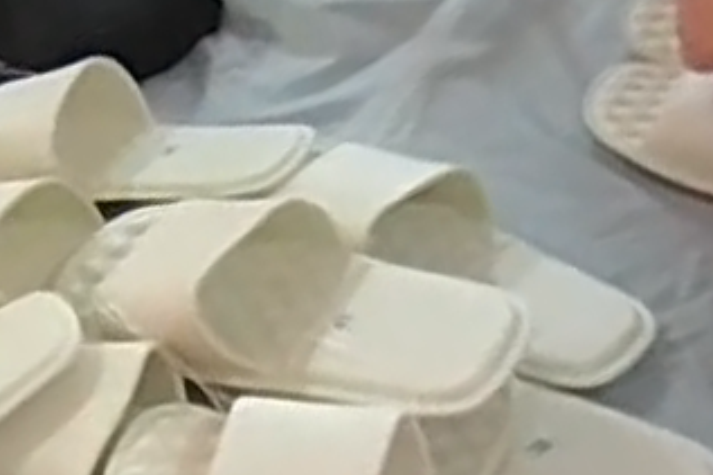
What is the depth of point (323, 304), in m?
0.662
